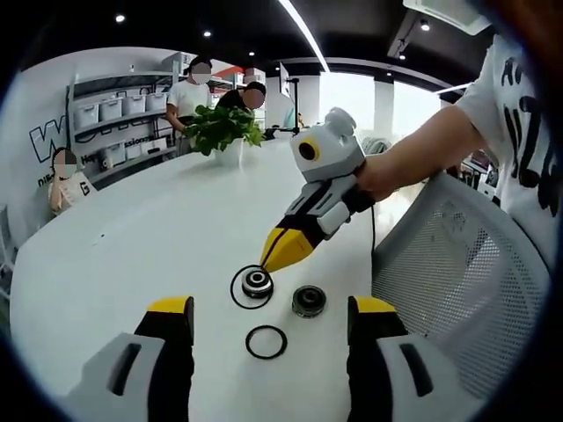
<question>Taking 7 cm as the threshold, is the surface at (199, 362) beyond it from the camera? Answer yes or no.</question>
<answer>yes</answer>
<question>How far does the camera sit from the surface at (262, 224)?</question>
<answer>approximately 39.5 cm</answer>
<question>What is the distance between the camera and the surface at (129, 211)?</question>
<answer>approximately 46.0 cm</answer>
